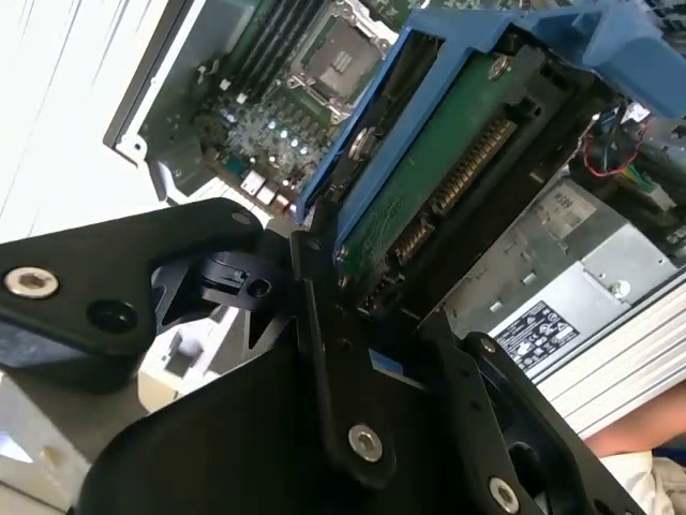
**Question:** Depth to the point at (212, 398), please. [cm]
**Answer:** Depth: 7 centimetres.

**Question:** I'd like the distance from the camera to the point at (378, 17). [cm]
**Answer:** Estimated at 40 centimetres.

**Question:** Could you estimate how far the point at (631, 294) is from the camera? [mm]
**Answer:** I'd estimate 340 millimetres.

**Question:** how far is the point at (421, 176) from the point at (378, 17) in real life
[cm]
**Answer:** The distance is about 36 centimetres.

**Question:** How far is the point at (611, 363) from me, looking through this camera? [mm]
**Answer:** Depth: 372 millimetres.

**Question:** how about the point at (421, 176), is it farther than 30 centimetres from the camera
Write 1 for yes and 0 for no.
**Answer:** 0

